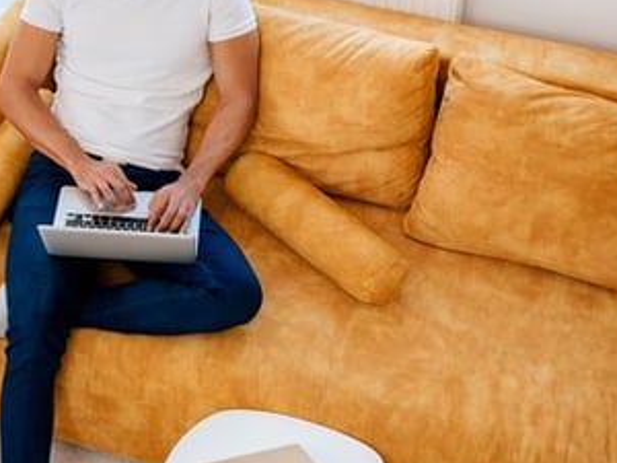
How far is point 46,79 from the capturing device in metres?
2.49

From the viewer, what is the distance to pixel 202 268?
2239 millimetres

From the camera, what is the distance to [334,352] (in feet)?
7.36

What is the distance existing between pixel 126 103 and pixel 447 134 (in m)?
0.67

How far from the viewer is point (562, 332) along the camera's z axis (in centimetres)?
235

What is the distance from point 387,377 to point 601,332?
18.0 inches

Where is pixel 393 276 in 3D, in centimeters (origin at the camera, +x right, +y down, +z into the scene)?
(16, 9, 231)

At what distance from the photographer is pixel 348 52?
8.17 feet

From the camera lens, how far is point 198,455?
2056 mm

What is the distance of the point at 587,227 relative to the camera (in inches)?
94.3

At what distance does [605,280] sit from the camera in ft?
7.97

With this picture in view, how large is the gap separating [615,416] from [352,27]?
38.0 inches

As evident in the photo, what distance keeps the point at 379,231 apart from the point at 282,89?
0.37 meters

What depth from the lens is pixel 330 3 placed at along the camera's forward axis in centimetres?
273

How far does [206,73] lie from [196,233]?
419 millimetres

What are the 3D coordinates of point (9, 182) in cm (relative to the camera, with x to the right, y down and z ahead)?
(-63, -10, 243)

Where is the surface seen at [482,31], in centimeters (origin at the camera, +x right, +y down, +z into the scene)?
(39, -45, 271)

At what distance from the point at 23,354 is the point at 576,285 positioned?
1124mm
